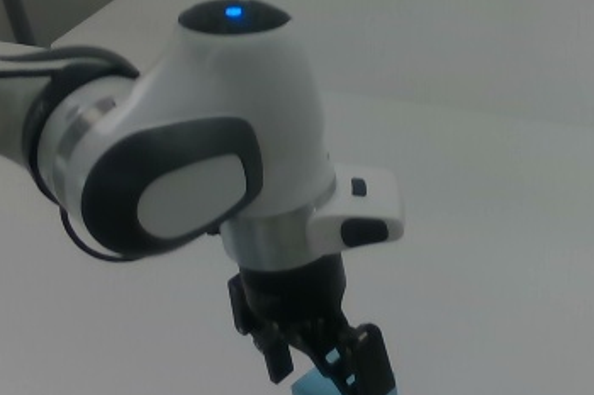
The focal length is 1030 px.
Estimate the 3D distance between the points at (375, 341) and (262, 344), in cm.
12.4
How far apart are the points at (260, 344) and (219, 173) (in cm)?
25.4
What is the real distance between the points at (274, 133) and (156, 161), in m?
0.08
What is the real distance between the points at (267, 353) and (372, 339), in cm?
12.8
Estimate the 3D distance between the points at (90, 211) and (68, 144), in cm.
4.4
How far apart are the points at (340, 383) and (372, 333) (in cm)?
5.5
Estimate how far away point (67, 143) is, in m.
0.61
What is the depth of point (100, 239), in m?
0.60
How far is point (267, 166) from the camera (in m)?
0.65
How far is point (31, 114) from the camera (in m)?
0.65
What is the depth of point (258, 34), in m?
0.61
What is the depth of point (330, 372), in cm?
75.1
